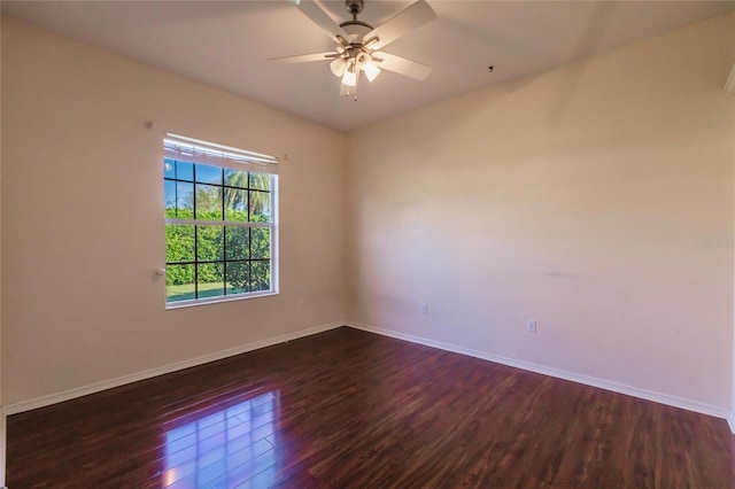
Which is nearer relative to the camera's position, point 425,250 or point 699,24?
point 699,24

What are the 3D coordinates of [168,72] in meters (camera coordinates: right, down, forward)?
(-1.81, -1.56, 3.15)

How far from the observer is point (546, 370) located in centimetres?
321

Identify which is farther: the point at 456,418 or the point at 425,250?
the point at 425,250

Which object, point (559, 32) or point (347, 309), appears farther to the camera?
point (347, 309)

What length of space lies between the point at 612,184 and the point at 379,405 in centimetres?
258

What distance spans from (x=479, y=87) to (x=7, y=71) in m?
3.83

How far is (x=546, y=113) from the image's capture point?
318 cm

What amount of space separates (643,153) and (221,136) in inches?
148

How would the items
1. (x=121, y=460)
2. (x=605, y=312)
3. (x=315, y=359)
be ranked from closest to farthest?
(x=121, y=460) < (x=605, y=312) < (x=315, y=359)

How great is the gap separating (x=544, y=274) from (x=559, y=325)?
467 millimetres

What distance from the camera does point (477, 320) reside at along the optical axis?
3.65 meters

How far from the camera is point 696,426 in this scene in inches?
91.9

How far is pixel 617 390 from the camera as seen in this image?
2.83m

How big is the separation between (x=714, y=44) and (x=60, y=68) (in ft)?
15.6

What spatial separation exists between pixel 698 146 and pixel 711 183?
0.92 ft

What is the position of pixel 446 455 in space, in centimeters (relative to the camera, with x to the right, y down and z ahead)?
(46, 123, 202)

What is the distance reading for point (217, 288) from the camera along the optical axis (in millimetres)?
3676

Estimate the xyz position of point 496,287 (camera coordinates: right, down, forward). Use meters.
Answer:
(1.31, 0.44, 3.51)

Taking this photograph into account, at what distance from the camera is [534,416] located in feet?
8.05

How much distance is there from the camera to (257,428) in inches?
90.1

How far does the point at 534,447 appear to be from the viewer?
2096mm

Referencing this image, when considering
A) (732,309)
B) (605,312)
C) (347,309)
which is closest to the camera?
(732,309)
